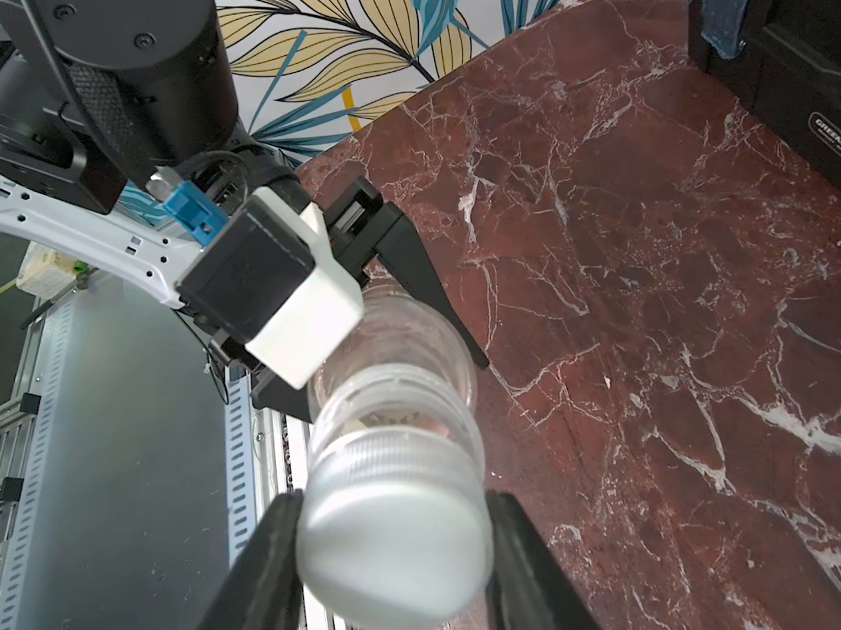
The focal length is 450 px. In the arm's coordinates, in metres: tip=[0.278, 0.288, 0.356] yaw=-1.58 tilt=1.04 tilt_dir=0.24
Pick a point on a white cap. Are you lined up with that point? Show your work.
White cap: pixel (392, 530)
Where the gripper would land if lowered straight down: (400, 515)
Error right in the image: about 0.005 m
Error up in the image: about -0.003 m
Image right, in the arm's axes = (cos(yaw), sin(yaw)) = (cos(-1.58), sin(-1.58)) = (-0.009, -1.000)
Image up, in the arm's axes = (-sin(yaw), cos(yaw)) = (1.000, -0.009)
Move = error right * image right + error up * image up = 0.005 * (-0.009, -1.000) + (-0.003) * (1.000, -0.009) = (-0.003, -0.005) m
Goal = tip + move = (0.278, 0.288) + (-0.003, -0.005) = (0.275, 0.283) m
Distance to move = sqrt((-0.003)^2 + (-0.005)^2) = 0.006 m
Lined up (within 0.02 m)? 0.006 < 0.02, so yes
